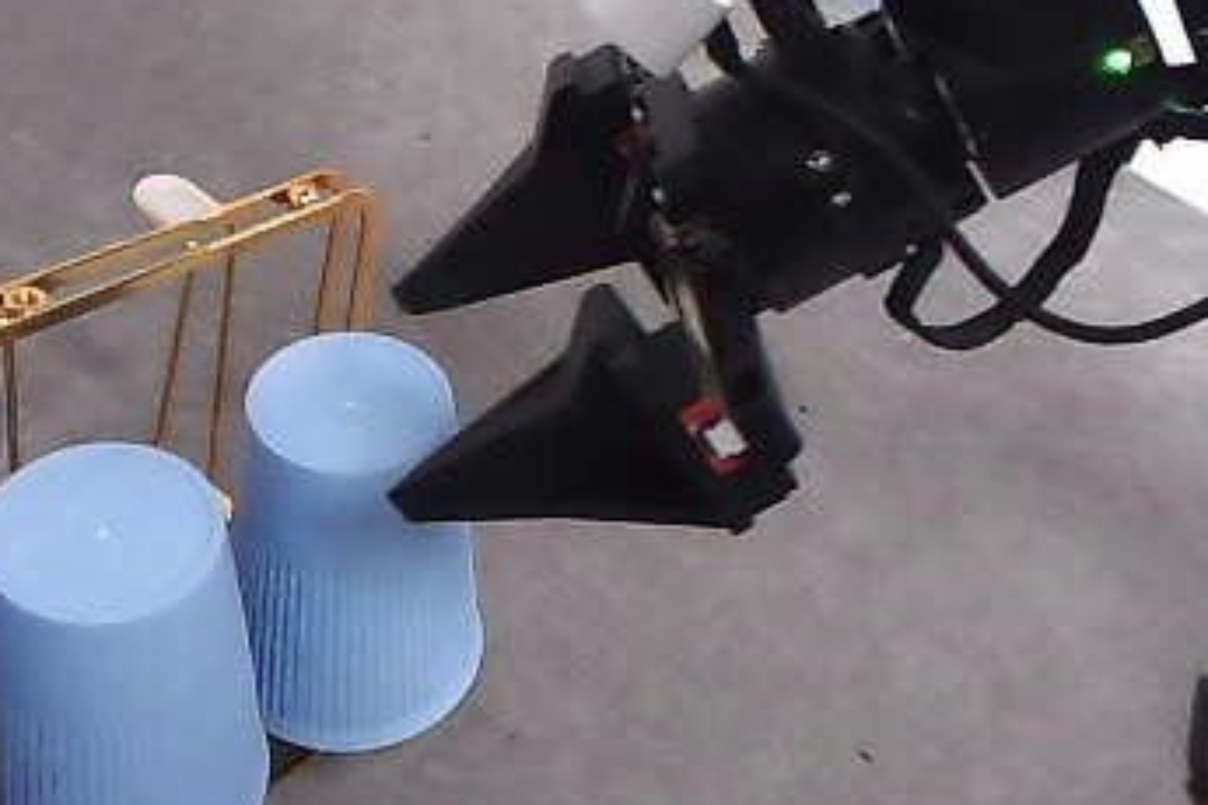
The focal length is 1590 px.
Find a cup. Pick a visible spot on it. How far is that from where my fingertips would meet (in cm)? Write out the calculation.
Where the fingertips would meet: pixel (610, 730), depth ≈ 12.3 cm
Cup: pixel (355, 589), depth ≈ 44.2 cm
Ahead = object depth − fingertip depth = 44.2 − 12.3 = 31.9 cm
Right of the fingertips ≈ -6.8 cm
Down from the fingertips ≈ 3.8 cm
Straight-line distance = √(ahead² + right² + down²) = √(31.9² + (-6.8)² + 3.8²) = 32.8 cm
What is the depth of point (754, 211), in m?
0.370
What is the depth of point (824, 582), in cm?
64.7
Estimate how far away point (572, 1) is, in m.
0.987
